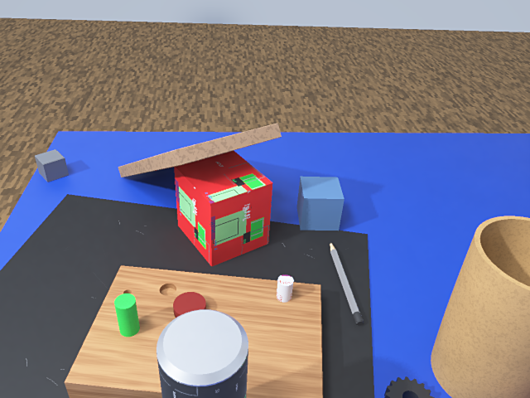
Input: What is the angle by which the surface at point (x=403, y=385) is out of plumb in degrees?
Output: 90
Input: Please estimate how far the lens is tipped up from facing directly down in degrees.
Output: 55
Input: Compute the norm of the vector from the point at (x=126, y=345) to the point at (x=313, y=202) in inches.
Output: 10.2
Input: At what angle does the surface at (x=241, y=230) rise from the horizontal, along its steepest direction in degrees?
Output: 90
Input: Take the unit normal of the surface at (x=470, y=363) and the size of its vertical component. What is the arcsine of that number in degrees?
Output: 1
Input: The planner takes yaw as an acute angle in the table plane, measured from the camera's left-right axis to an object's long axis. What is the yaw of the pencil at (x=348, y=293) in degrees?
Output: 83
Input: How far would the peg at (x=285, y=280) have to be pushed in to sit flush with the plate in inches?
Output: 0.9
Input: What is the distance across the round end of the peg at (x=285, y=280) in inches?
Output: 0.6
